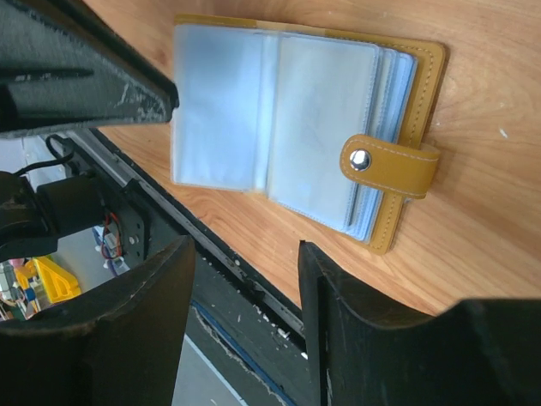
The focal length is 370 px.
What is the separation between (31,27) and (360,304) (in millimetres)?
153

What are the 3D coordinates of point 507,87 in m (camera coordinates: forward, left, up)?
(0.140, -0.089, 0.043)

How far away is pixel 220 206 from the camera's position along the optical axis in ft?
0.945

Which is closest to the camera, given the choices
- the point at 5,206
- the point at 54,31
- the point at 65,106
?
the point at 54,31

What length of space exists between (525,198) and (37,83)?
8.06 inches

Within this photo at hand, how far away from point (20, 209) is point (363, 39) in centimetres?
34.2

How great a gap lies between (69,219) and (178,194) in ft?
0.497

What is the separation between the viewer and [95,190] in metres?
0.411

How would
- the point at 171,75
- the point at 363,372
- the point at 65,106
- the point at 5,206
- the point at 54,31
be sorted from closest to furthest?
the point at 363,372 < the point at 54,31 < the point at 65,106 < the point at 171,75 < the point at 5,206

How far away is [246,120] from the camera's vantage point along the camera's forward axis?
218mm

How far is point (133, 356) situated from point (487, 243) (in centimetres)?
15.0

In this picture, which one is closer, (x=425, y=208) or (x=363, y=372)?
(x=363, y=372)

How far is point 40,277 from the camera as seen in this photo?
2.339 feet

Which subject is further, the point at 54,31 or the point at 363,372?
the point at 54,31

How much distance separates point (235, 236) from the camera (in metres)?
0.287

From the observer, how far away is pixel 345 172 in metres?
0.169

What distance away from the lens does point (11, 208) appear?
339 millimetres

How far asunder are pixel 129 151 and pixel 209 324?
18.8 centimetres

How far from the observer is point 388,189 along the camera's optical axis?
162 millimetres

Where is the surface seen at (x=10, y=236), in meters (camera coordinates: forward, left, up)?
(0.335, 0.244, -0.031)

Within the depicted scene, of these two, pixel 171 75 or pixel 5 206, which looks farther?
pixel 5 206

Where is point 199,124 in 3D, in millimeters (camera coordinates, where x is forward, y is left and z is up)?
(220, 43, 47)

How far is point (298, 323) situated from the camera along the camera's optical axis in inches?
11.00
